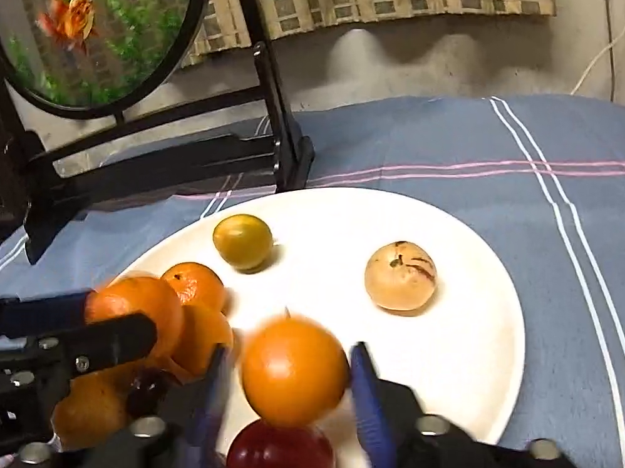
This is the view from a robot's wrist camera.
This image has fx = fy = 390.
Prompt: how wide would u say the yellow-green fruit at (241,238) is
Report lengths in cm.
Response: 4 centimetres.

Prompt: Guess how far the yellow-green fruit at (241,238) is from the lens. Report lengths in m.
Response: 0.26 metres.

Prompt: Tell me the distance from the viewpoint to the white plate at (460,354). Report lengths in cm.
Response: 17 centimetres.

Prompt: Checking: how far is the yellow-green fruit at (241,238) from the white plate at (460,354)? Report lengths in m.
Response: 0.16 metres.

